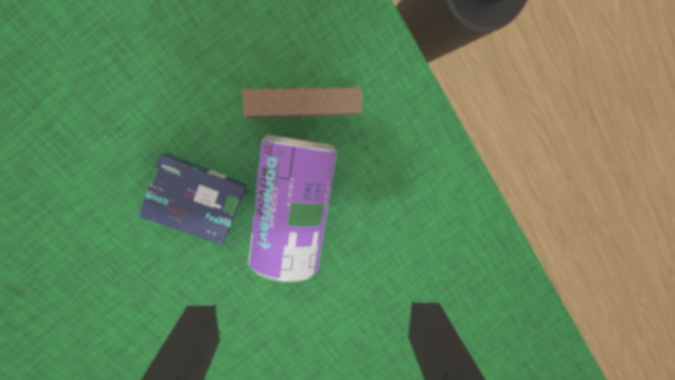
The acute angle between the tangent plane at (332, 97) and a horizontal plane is 0°.
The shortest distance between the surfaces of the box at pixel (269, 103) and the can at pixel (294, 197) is 1.6 centimetres.
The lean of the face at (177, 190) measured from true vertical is 90°.
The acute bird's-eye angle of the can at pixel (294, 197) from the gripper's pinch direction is 81°.
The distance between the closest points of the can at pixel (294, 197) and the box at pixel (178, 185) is 1.2 centimetres.
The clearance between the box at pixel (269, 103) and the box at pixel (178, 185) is 6.0 centimetres.
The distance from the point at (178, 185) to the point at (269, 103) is 10.9 centimetres.
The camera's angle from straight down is 15°.
